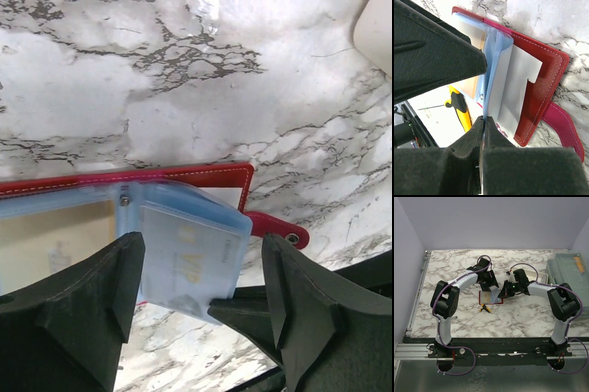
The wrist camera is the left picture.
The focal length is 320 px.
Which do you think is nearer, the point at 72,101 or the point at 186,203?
the point at 72,101

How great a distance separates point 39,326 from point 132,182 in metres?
0.110

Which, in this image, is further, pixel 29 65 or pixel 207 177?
pixel 207 177

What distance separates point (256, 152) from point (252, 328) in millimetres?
106

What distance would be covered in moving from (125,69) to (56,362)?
0.114 metres

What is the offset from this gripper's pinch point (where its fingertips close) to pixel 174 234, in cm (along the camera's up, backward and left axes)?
(0.1, -2.2, 1.4)

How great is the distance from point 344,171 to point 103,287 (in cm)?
22.2

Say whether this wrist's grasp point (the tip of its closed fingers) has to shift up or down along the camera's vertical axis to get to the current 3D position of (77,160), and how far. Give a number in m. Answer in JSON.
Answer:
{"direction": "up", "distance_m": 0.037}

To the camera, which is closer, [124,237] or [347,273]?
[124,237]

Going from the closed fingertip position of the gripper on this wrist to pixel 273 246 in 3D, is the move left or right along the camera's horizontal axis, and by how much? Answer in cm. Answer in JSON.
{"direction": "right", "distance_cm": 2.7}

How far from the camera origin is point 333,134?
223 millimetres

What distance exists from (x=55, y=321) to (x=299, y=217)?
8.84 inches

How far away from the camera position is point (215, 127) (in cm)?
17.7

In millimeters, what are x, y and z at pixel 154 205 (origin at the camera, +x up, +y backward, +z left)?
(-5, -165, 21)

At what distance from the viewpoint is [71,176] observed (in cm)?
15.5

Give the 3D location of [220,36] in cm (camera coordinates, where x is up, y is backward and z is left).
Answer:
(7.5, -15.1, -1.2)

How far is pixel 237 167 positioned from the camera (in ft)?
0.651

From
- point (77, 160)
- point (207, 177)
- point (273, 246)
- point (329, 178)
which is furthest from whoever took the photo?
point (329, 178)

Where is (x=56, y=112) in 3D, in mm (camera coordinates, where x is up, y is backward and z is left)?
(35, -138, 58)

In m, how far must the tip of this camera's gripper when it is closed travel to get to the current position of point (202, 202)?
0.023

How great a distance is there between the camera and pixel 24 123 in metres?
0.135

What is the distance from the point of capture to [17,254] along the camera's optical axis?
0.516 feet

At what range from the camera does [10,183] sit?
5.71 inches

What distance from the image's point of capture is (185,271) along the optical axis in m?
0.184

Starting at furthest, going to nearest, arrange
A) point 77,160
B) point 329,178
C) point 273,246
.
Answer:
1. point 329,178
2. point 77,160
3. point 273,246

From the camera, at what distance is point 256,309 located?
0.175 m

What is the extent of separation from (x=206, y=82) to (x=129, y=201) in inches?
2.83
